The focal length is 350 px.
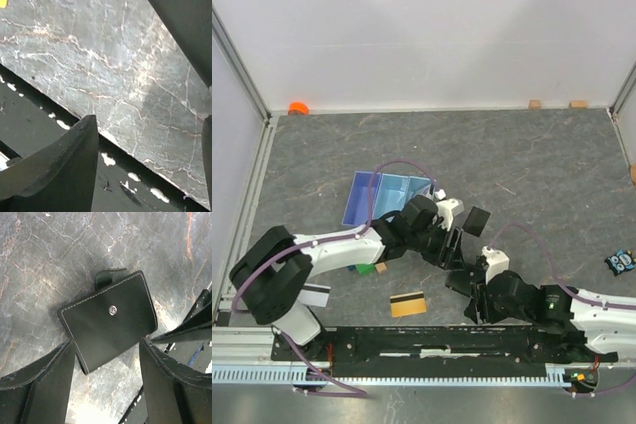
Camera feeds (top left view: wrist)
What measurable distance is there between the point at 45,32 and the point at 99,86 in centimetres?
4.3

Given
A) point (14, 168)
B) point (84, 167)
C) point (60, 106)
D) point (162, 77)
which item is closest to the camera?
point (14, 168)

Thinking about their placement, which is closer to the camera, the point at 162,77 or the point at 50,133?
the point at 162,77

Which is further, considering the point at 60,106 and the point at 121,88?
the point at 60,106

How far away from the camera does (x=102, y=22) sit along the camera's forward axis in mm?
173

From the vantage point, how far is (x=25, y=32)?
200 mm

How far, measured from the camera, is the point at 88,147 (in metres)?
0.123

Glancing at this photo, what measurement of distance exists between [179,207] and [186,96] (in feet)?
0.196

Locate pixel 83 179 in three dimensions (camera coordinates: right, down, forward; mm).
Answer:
(-7, 24, 115)

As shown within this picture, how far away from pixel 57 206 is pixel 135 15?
0.342ft

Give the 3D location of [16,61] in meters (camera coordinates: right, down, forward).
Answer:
(-0.051, -0.027, 0.209)

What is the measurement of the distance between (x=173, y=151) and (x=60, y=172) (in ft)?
0.305

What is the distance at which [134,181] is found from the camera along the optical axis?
18.8 cm

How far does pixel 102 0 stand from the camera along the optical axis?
0.557 ft

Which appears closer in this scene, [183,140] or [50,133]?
[183,140]

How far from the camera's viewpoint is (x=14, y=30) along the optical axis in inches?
8.03

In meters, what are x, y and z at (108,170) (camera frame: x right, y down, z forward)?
(0.002, 0.035, 0.195)

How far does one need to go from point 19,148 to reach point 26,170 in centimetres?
14.0

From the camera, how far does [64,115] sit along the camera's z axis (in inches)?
7.93

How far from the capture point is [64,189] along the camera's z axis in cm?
9.2

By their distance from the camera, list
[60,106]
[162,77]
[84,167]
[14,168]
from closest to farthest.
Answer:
[14,168], [84,167], [162,77], [60,106]

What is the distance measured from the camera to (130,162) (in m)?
0.187
